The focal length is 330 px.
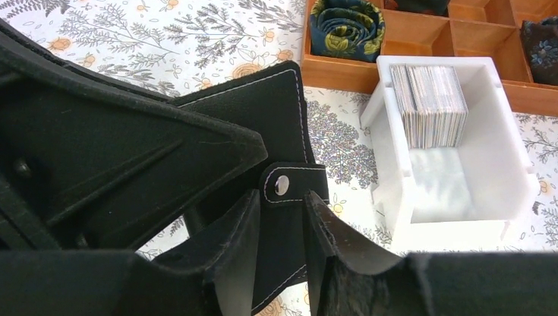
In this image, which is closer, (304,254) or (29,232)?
(29,232)

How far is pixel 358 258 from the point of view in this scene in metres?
0.074

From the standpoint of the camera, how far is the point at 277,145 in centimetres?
14.5

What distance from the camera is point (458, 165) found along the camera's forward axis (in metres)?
0.364

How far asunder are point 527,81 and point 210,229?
1.353ft

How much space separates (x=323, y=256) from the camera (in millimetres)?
76

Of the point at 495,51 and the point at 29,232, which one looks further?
the point at 495,51

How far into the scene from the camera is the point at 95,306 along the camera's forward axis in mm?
31

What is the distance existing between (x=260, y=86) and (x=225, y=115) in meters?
0.018

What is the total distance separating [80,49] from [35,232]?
382 mm

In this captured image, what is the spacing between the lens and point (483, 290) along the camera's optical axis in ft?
0.102

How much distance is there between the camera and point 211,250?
8.0 cm

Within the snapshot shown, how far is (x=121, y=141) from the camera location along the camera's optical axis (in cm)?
10.9

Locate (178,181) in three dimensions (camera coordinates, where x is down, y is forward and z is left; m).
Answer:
(0.009, 0.122, 0.037)

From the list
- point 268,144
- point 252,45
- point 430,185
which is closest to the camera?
point 268,144

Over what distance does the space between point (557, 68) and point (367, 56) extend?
0.658ft

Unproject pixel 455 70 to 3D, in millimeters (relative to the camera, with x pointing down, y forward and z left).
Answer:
(-88, 324, -176)

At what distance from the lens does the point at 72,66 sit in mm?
113

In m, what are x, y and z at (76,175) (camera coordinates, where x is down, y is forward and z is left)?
(0.005, 0.104, 0.064)

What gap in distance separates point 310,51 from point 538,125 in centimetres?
29.4

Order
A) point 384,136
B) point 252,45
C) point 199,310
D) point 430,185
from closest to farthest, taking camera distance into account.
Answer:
1. point 199,310
2. point 384,136
3. point 430,185
4. point 252,45

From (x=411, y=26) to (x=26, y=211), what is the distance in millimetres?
429

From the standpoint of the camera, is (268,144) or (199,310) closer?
(199,310)
